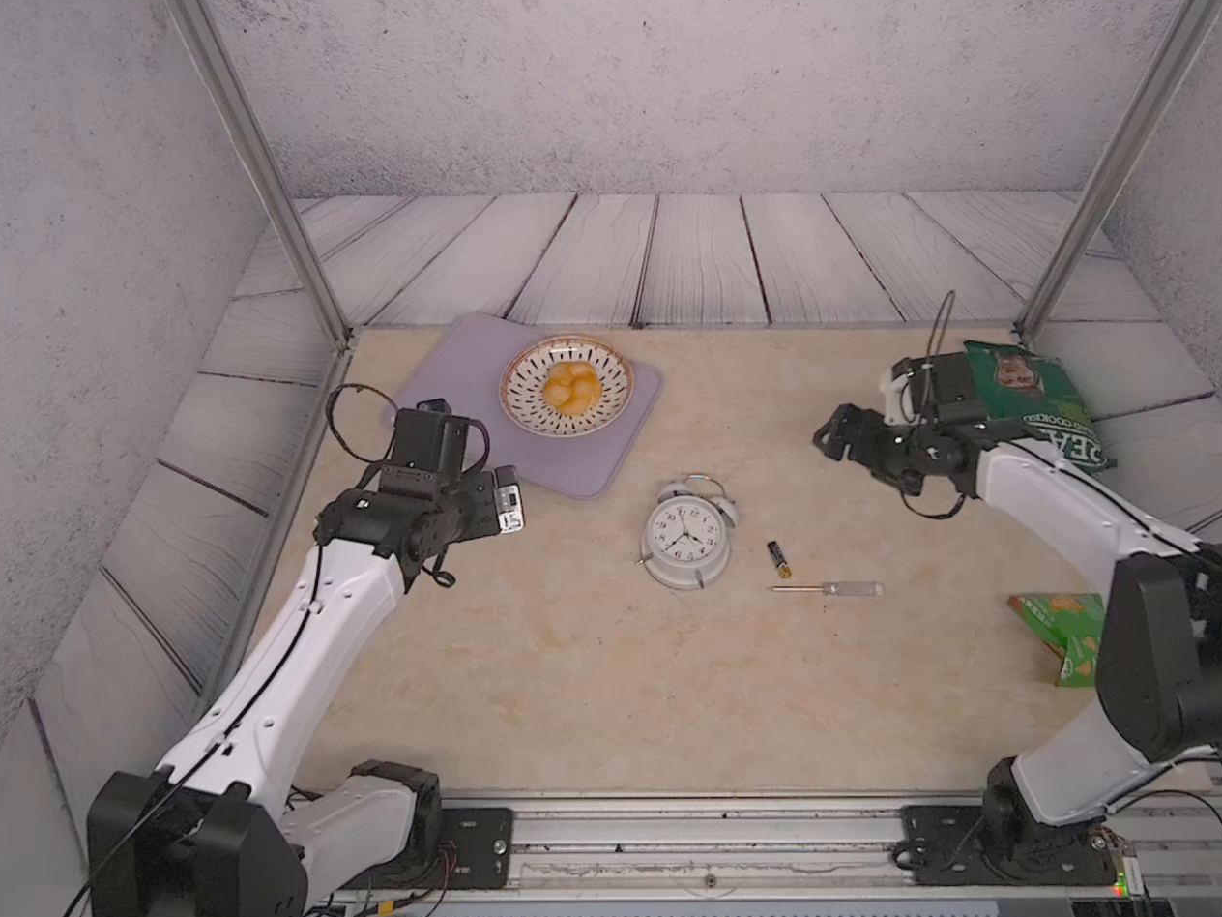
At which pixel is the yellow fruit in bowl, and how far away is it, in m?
(574, 388), 1.106 m
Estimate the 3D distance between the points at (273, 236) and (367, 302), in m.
0.19
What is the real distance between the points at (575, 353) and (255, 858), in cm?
84.1
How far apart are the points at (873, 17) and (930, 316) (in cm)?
54.3
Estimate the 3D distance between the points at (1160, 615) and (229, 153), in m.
1.11
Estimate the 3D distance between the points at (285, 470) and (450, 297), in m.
0.37
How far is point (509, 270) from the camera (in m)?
1.19
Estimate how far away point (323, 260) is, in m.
1.17
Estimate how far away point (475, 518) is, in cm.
73.4
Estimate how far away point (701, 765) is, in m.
0.80
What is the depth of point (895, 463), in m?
0.80
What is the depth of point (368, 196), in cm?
108.2
